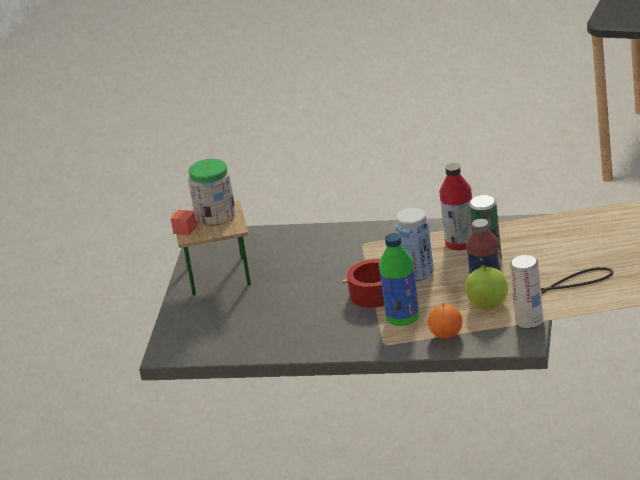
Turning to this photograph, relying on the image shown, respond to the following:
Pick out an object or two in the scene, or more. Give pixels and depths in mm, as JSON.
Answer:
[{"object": "jar", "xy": [211, 192], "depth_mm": 4700}]

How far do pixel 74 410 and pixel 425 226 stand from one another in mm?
1482

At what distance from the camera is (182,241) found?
4707mm

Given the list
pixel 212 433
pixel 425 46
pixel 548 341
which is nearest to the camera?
pixel 548 341

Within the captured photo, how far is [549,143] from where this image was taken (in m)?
6.68

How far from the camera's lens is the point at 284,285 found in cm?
476.0

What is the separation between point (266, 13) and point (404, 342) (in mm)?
3260

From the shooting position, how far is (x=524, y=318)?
4500 mm

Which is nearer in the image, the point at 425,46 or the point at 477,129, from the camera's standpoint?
the point at 477,129

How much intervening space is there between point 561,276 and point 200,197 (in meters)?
0.72

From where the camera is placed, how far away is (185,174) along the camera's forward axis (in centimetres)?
679.0

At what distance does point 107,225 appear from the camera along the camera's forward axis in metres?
6.59

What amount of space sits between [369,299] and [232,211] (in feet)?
1.10

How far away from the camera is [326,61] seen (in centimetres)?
729.5

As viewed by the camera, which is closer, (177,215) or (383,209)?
(177,215)

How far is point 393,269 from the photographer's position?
4.52 meters

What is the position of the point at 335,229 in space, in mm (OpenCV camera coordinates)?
(32, -21, 4923)

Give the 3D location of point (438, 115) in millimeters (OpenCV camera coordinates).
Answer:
(338, -355, 6905)
